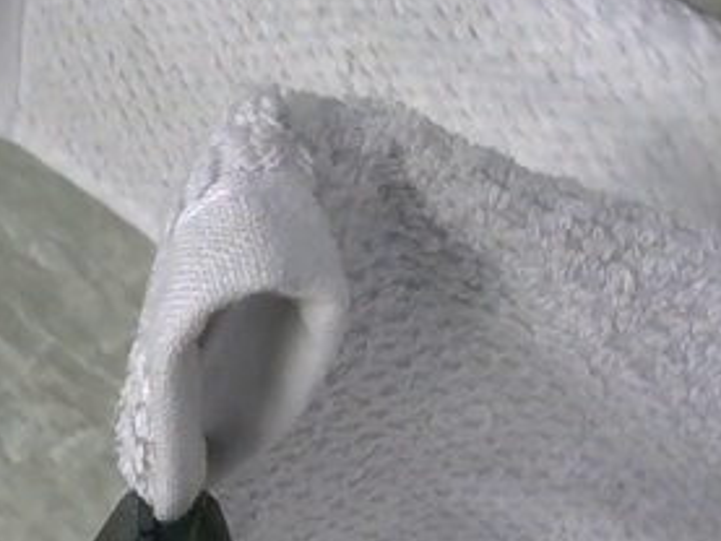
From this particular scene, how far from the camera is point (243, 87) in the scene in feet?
0.775

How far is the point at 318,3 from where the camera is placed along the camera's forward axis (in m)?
0.222

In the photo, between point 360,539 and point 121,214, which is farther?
point 121,214

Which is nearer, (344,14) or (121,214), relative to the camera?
(344,14)

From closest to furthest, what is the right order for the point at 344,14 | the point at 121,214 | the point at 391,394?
the point at 391,394
the point at 344,14
the point at 121,214

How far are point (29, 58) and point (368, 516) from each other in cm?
15.3

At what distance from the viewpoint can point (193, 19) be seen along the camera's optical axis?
23.8 centimetres

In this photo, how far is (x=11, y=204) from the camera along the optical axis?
297mm

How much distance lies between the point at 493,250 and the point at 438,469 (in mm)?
42

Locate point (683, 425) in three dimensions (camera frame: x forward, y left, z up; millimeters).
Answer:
(189, -57, -28)

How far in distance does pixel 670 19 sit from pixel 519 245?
0.162 feet

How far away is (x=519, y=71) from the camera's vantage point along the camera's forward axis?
20.7cm

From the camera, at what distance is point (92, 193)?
270mm

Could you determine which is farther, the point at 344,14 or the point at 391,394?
the point at 344,14

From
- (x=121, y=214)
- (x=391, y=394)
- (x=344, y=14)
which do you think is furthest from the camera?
(x=121, y=214)

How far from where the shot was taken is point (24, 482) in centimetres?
33.6

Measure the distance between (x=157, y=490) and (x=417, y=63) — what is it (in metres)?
0.116

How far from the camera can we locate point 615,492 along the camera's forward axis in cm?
19.7

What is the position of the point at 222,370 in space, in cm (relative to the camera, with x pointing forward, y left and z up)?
(14.9, 2.0, -1.5)

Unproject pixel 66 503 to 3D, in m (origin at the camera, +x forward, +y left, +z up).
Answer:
(0.329, 0.099, -0.078)

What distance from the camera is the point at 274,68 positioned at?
0.231 m

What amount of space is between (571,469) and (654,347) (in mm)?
29

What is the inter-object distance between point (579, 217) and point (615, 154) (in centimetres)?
2.6
